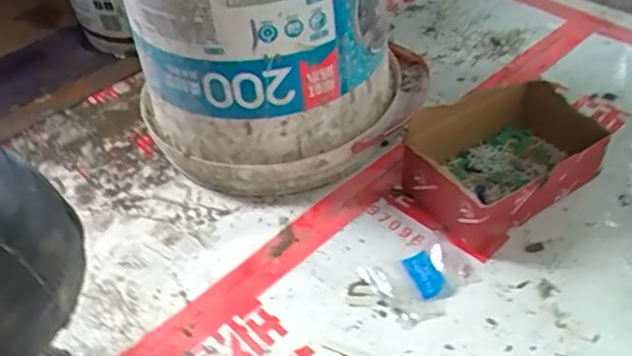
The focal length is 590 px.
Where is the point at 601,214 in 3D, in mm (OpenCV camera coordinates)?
(298, 38, 617)

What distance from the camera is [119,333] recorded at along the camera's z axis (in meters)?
0.549

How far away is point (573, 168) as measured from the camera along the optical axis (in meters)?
0.601

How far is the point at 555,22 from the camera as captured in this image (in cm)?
93.0

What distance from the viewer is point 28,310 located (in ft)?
1.097

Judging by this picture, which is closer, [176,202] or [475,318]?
[475,318]

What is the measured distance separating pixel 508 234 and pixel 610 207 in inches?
4.64

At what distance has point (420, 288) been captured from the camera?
56.1cm

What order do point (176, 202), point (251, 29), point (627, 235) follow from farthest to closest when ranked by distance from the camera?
point (176, 202), point (627, 235), point (251, 29)

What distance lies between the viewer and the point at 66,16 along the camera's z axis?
3.148ft

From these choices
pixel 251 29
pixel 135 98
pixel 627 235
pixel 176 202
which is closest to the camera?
pixel 251 29

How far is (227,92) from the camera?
58.1cm

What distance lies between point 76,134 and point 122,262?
24.8cm

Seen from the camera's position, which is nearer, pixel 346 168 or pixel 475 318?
pixel 475 318

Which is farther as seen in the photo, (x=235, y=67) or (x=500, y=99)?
(x=500, y=99)

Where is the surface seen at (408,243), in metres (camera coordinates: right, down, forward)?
(0.095, 0.067, 0.605)

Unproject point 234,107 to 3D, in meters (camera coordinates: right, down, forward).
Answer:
(-0.082, -0.071, 0.594)

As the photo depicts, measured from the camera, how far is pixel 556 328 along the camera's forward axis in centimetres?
52.7

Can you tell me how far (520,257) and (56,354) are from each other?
1.482ft

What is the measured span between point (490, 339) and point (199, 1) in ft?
1.295

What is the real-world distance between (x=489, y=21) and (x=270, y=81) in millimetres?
527

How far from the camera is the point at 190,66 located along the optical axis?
1.857ft

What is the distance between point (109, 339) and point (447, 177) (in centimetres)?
35.4
